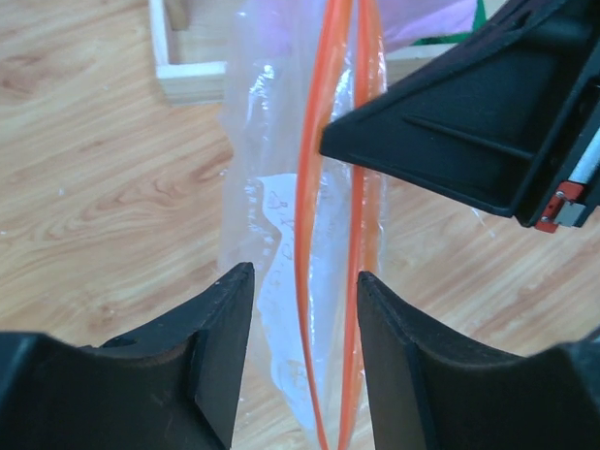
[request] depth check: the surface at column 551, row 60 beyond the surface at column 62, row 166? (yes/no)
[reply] no
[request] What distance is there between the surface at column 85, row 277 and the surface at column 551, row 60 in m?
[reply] Approximately 0.40 m.
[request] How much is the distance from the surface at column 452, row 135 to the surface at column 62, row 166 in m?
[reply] About 0.40 m apart.
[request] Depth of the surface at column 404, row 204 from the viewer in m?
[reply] Close to 0.42 m.
